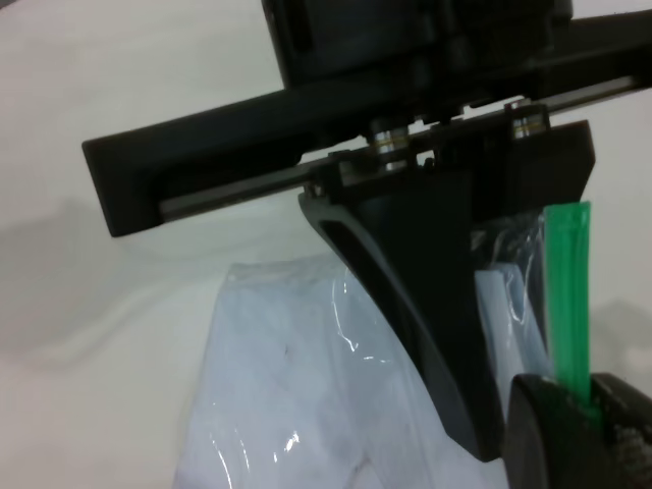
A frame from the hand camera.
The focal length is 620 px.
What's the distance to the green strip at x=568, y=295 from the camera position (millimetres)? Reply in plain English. The green strip at x=568, y=295 lies at roughly 114 millimetres from the camera.
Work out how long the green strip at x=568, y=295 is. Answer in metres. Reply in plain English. The span of the green strip at x=568, y=295 along its longest direction is 0.034 metres.
